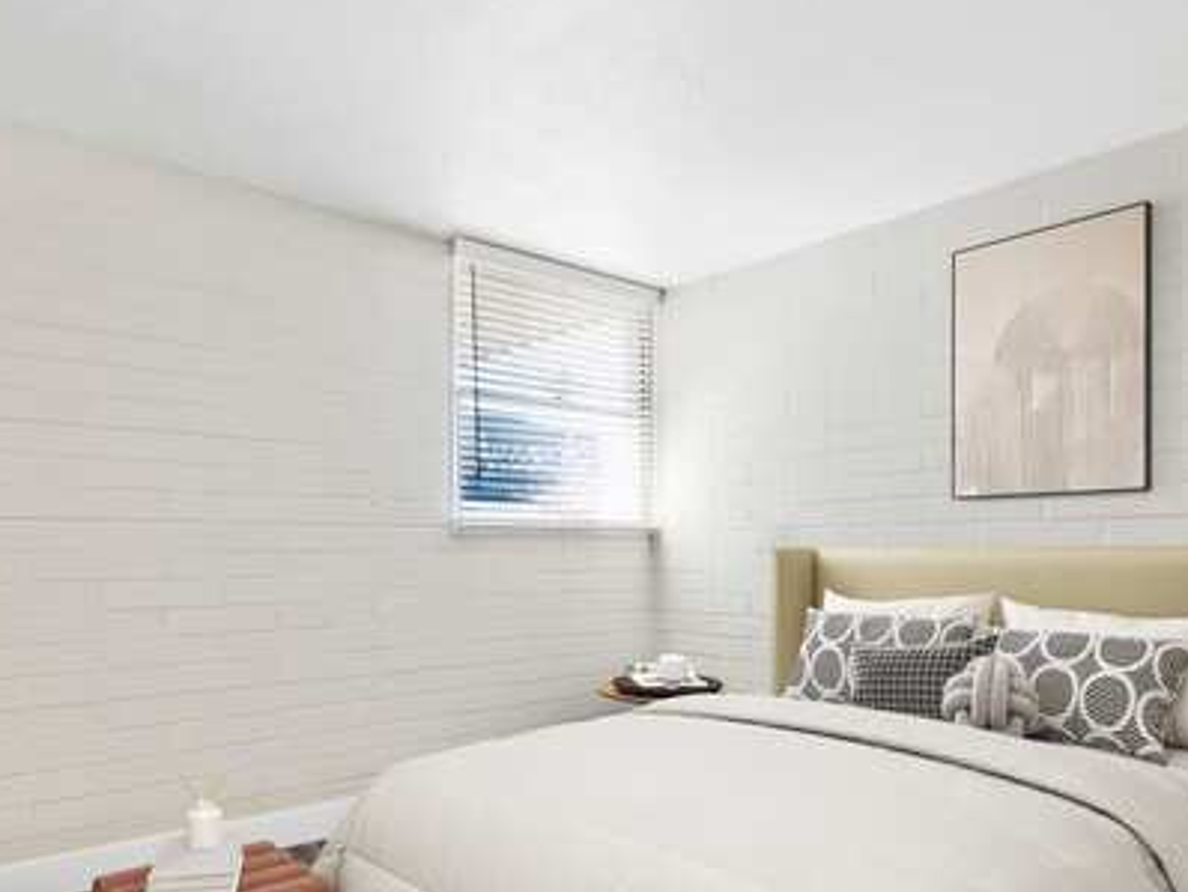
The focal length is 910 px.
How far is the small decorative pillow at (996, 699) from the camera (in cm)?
259.6
